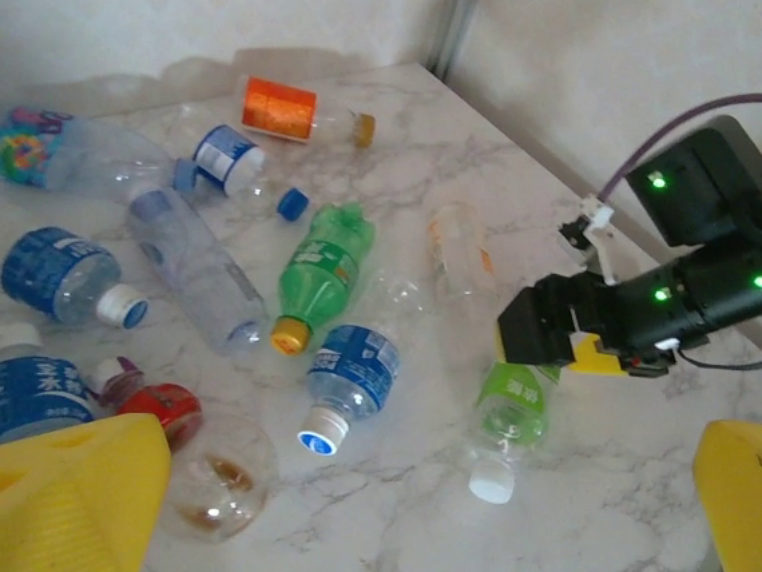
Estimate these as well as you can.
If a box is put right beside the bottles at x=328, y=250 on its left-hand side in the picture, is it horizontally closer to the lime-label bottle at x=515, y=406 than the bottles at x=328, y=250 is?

no

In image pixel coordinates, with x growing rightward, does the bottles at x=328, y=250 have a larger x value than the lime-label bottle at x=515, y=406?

no

